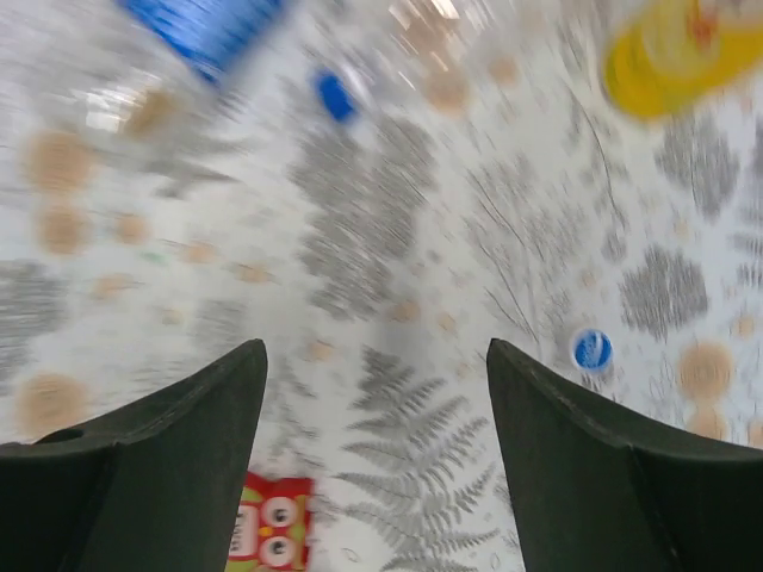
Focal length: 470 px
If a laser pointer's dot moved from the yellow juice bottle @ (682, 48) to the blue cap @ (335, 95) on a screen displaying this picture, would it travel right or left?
left
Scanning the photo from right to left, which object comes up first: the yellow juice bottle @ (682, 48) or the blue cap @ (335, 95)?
the yellow juice bottle
